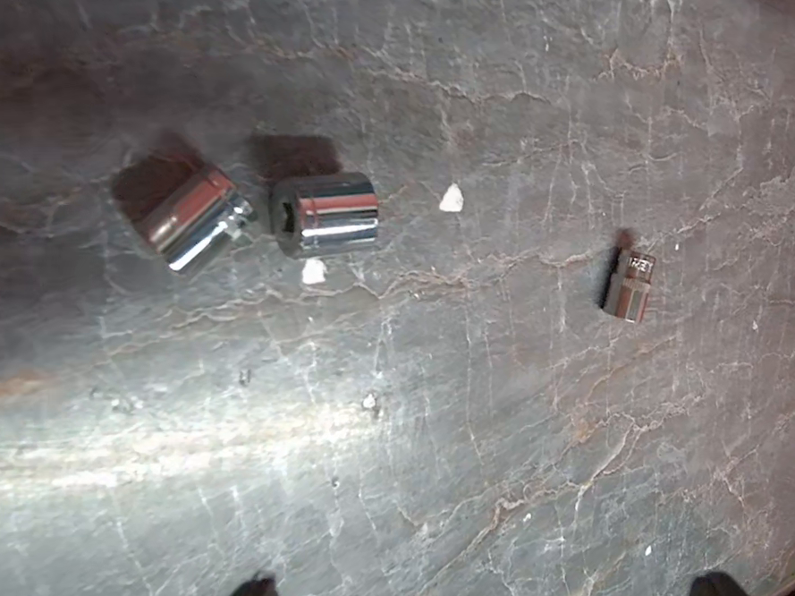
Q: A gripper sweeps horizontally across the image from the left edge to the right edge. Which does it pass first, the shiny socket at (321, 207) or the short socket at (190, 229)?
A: The short socket.
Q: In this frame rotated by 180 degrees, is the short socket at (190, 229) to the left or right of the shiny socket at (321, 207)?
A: Right.
